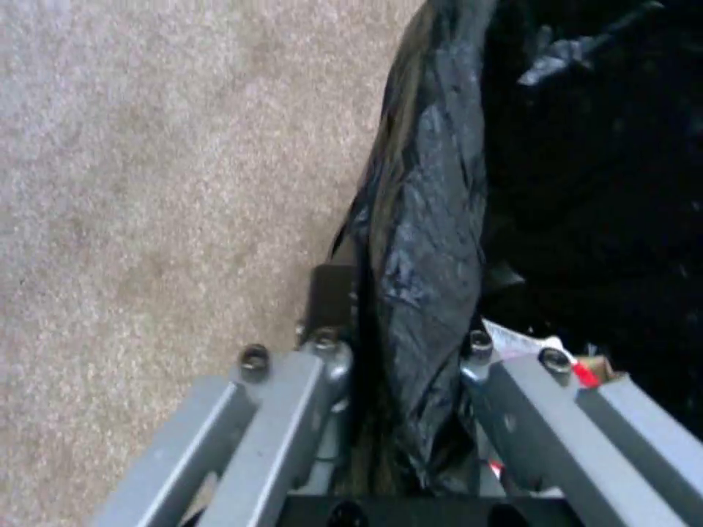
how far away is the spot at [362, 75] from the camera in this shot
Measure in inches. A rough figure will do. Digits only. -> 15
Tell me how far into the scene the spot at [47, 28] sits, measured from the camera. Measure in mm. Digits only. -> 293
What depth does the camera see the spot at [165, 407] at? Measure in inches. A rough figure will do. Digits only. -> 11
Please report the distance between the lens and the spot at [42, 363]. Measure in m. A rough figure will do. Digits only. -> 0.26
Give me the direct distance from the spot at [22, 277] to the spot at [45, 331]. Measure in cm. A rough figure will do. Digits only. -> 3
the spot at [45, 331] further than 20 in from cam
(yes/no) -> no
